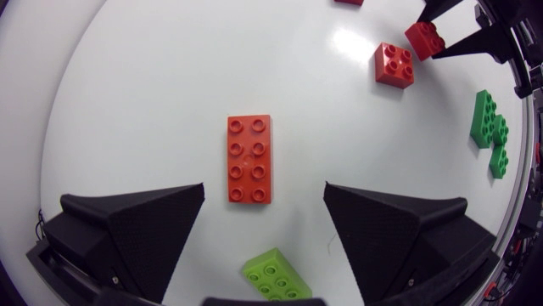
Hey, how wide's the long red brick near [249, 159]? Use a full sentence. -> The real-world width of the long red brick near [249, 159] is close to 3.1 centimeters.
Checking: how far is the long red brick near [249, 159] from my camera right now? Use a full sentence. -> From the viewpoint of this photo, the long red brick near [249, 159] is 13.3 centimeters away.
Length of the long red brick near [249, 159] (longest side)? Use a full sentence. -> The physical length of the long red brick near [249, 159] comes to roughly 6.2 centimeters.
